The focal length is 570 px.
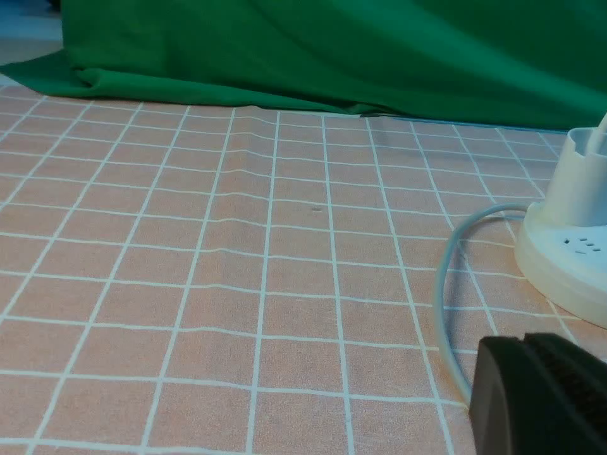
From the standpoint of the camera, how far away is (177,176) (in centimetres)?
44.9

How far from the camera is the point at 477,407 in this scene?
0.375 feet

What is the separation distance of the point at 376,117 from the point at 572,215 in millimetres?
256

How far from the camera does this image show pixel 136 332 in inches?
12.03

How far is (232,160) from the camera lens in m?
0.480

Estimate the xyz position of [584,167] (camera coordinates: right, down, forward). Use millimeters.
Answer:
(180, -39, 367)

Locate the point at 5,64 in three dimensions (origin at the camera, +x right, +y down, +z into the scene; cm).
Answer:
(-30.5, -16.7, 59.1)

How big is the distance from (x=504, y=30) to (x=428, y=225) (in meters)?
0.252

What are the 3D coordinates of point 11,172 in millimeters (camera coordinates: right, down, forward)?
(-217, -41, 427)

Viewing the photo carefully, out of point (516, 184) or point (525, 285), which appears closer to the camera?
point (525, 285)

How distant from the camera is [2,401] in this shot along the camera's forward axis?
0.262 m

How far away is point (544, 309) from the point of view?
357 mm

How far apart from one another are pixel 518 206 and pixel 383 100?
19.8cm

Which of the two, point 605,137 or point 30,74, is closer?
point 605,137

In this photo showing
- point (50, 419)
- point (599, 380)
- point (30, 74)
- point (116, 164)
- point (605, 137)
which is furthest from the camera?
point (30, 74)

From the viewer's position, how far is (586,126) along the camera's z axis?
0.598 meters

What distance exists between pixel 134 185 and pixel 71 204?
0.159ft

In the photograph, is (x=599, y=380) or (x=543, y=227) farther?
(x=543, y=227)

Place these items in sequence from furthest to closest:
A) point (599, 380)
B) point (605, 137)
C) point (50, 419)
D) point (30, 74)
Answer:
point (30, 74), point (605, 137), point (50, 419), point (599, 380)

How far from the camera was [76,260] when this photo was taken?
35.1 cm

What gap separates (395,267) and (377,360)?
0.088 metres

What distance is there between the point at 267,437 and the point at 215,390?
3.6 centimetres

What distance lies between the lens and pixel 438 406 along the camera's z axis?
11.17 inches
